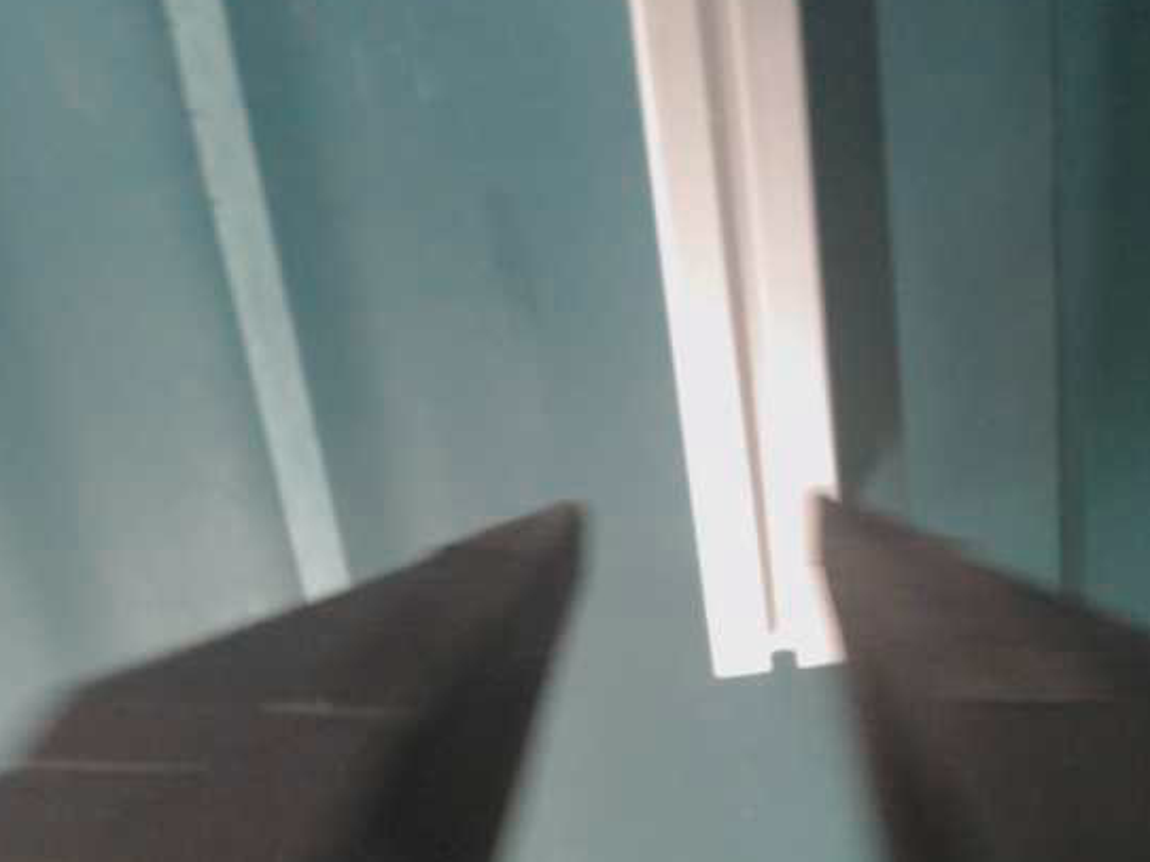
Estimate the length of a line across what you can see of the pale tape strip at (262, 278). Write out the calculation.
True span ≈ 1.2 cm
Opposite edges: (230, 286), (280, 275)
Span in pixels = sqrt((280 - 230)^2 + (286 - 275)^2) = 51 px
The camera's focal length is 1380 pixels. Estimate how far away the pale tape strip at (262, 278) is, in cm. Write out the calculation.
Depth = focal length * true span / span in pixels = 1380 * 1.2 / 51 = 32.5 cm
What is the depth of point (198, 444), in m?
0.324
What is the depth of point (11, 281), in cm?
30.9
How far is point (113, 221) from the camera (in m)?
0.304
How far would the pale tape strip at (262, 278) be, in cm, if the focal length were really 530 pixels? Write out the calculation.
Depth = focal length * true span / span in pixels = 530 * 1.2 / 51 = 12.5 cm
